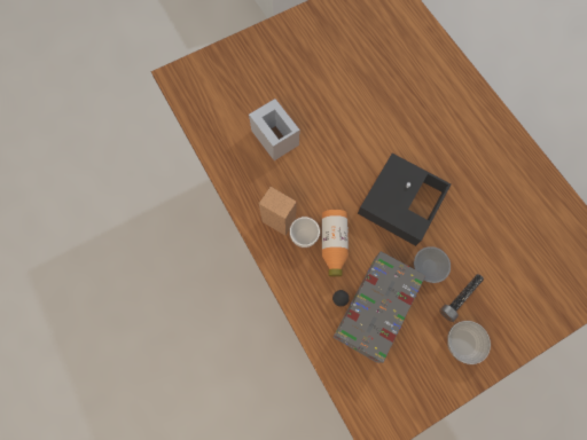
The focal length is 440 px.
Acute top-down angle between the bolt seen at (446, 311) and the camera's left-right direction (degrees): 45
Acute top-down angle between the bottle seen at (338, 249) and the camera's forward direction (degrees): 1
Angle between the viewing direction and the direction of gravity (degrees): 18
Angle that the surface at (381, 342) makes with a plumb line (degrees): 90
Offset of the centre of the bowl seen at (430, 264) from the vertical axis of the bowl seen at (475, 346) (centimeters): 17.8
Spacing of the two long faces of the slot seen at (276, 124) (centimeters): 3.7
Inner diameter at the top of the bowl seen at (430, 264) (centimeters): 7.5
